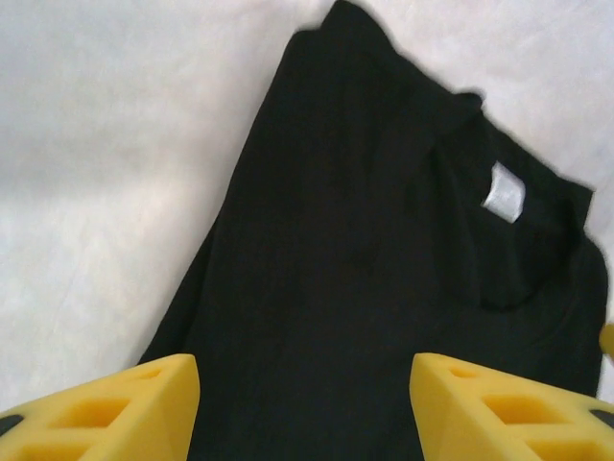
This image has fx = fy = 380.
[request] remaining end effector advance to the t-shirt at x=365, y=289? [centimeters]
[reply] 10.6
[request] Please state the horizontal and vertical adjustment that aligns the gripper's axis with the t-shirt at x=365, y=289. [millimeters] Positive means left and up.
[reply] (-35, -49)
